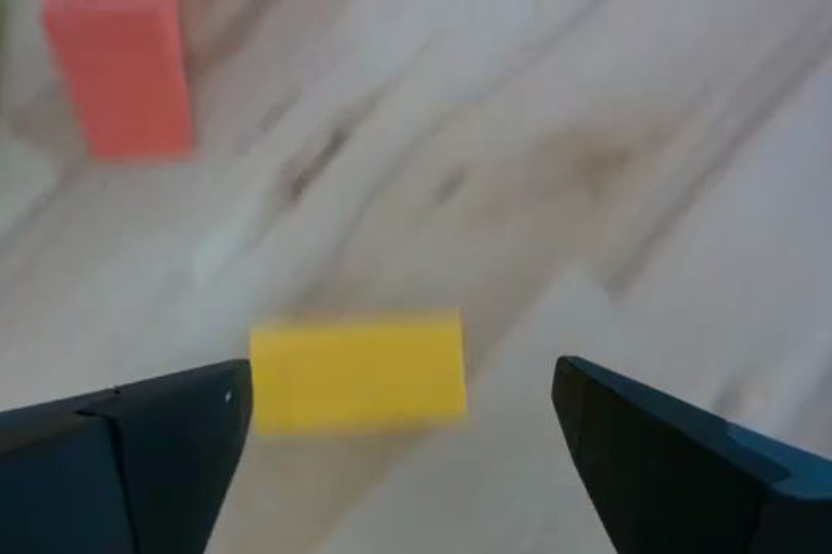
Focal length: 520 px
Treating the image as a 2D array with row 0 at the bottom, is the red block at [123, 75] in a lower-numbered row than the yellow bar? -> no
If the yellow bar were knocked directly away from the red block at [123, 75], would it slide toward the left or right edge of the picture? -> right
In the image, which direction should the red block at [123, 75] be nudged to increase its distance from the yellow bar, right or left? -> left
